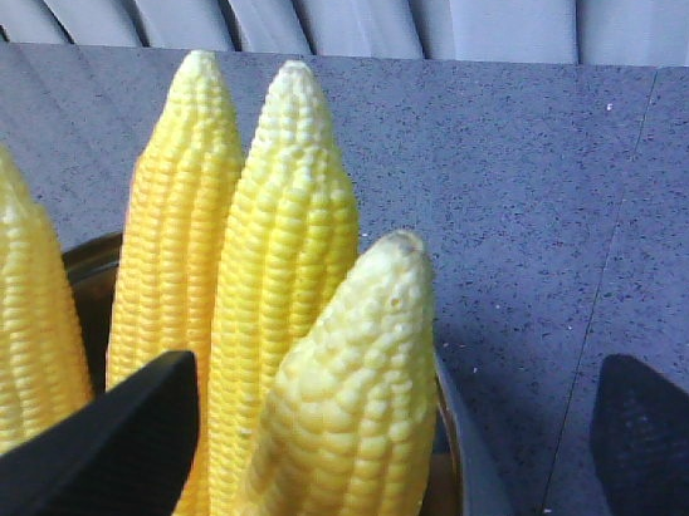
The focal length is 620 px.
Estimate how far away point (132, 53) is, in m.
0.685
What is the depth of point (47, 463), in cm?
7.7
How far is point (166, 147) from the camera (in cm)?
20.6
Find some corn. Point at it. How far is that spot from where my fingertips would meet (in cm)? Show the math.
Where the fingertips would meet: at (402, 401), depth ≈ 12.0 cm
Corn: at (331, 491), depth ≈ 13.1 cm
Forward = object depth − fingertip depth = 13.1 − 12.0 = 1.1 cm
Right of the fingertips ≈ -1.5 cm
Down from the fingertips ≈ 2.1 cm
Total distance = √(forward² + right² + down²) = √(1.1² + (-1.5)² + 2.1²) = 2.8 cm
